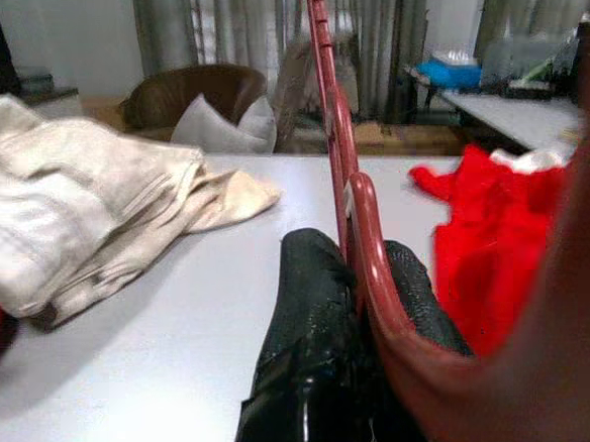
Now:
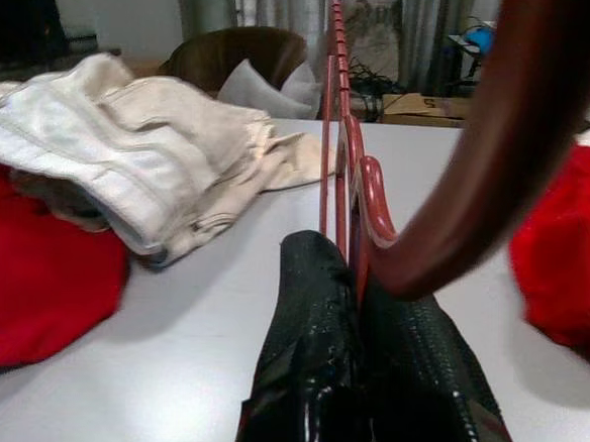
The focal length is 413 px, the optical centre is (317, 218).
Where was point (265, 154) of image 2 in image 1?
[189, 195]
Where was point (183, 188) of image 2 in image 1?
[69, 240]
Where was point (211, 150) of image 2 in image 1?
[112, 196]
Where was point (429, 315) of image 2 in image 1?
on the gripper
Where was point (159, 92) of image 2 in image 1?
[62, 136]
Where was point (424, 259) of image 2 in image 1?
on the gripper
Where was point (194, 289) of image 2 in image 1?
[83, 350]
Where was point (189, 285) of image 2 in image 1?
[78, 346]
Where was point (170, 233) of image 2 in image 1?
[56, 290]
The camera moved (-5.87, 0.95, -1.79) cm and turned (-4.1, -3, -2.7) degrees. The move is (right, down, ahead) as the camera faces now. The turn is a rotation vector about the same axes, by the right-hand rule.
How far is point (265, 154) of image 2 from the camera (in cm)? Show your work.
Same point in image 1: (189, 195)
Lens distortion: small
Without the rotation = (189, 195) rotated by (4.1, 3, 2.7) degrees = (213, 160)
Disparity in x = 213 - 265 = -52 px
Pixels from centre = 213 - 317 = -104 px
Depth = (focal length * move right - pixels from centre * move ahead) / disparity = (413 * (-5.87) - (-104) * (-1.79)) / (-52) = (-2424.31 - 186.16) / (-52) = -2610.47 / (-52) = 50.2 cm
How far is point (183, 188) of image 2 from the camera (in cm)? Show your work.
Same point in image 1: (69, 240)
Lens distortion: small
Without the rotation = (69, 240) rotated by (4.1, 3, 2.7) degrees = (98, 199)
Disparity in x = 98 - 183 = -85 px
Pixels from centre = 98 - 317 = -219 px
Depth = (focal length * move right - pixels from centre * move ahead) / disparity = (413 * (-5.87) - (-219) * (-1.79)) / (-85) = (-2424.31 - 392.01) / (-85) = -2816.32 / (-85) = 33.1 cm
